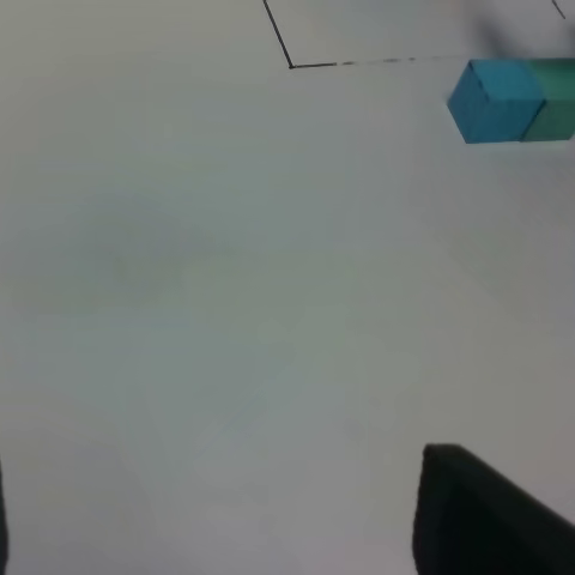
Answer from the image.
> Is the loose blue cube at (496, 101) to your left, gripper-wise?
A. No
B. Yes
A
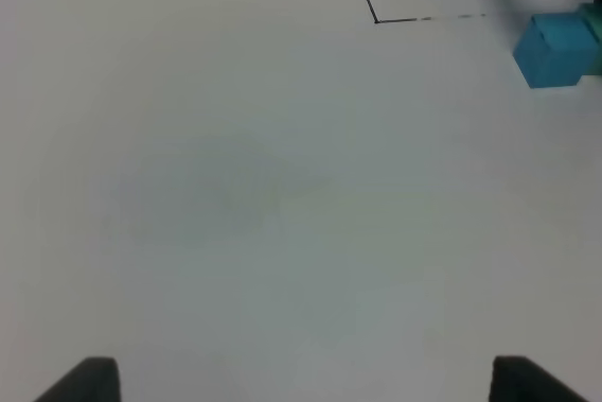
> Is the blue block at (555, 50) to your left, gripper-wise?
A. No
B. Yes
A
